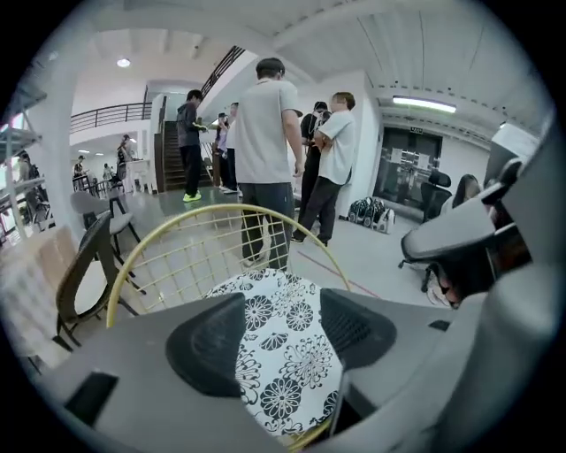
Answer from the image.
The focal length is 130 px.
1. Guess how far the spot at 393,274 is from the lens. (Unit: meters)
1.056 meters.
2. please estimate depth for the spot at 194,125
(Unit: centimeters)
130.3 centimeters.
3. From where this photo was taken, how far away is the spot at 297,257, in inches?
50.3 inches.
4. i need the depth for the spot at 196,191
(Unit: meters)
1.799 meters.
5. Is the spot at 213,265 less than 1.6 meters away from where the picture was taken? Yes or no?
Yes.
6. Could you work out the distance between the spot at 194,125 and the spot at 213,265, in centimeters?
174.7 centimeters.
